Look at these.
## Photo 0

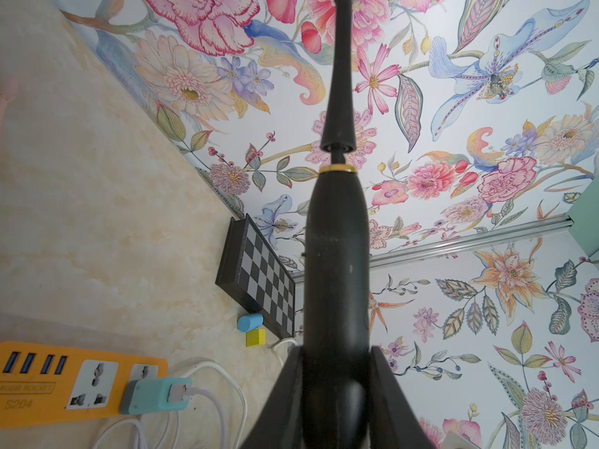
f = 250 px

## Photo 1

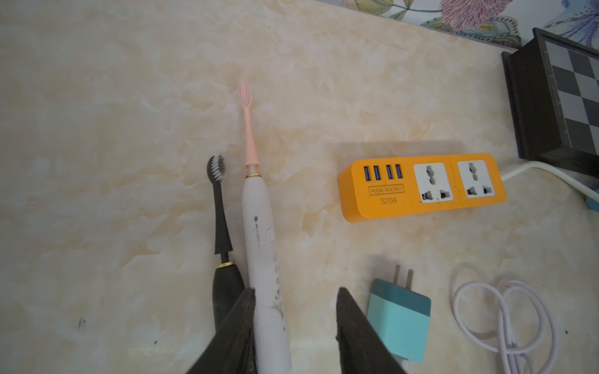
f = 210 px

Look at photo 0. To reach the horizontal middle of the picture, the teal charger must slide right.
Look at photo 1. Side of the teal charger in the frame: right.
